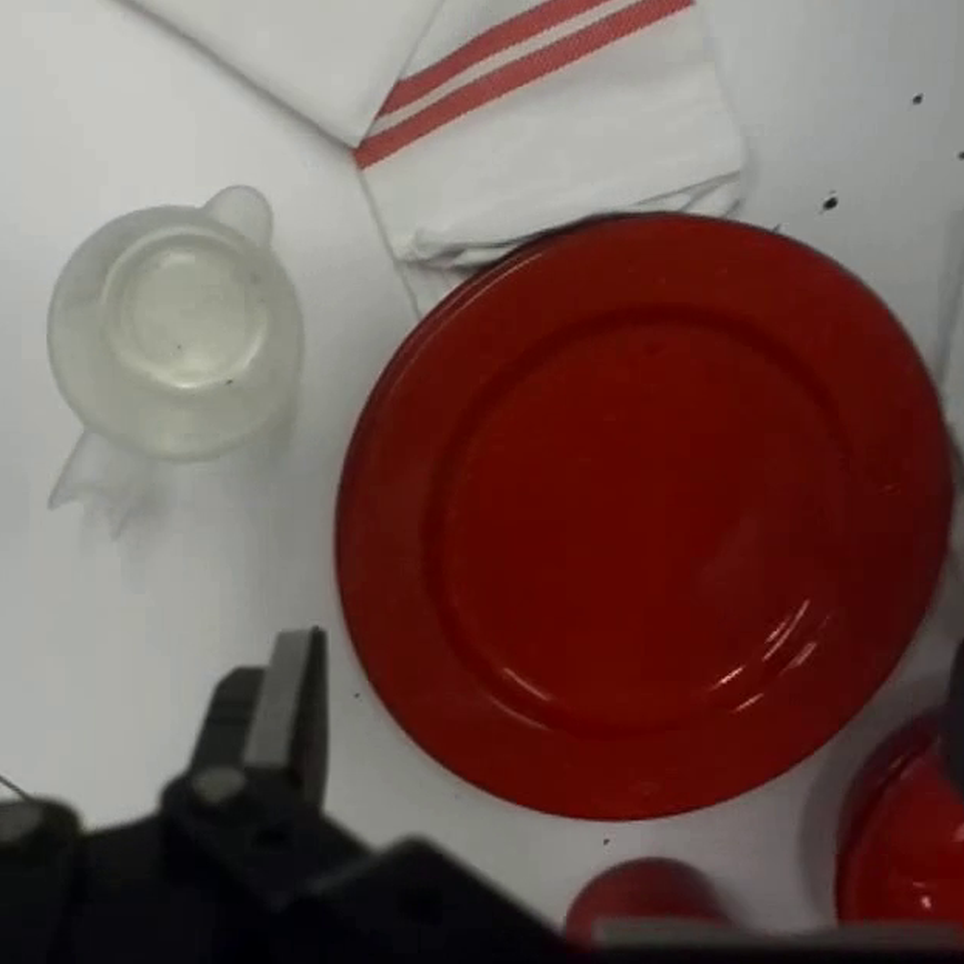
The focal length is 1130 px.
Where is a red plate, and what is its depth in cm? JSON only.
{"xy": [647, 488], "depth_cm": 47.1}
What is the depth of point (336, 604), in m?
0.483
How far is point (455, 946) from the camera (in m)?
0.088
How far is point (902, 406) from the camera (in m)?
0.463
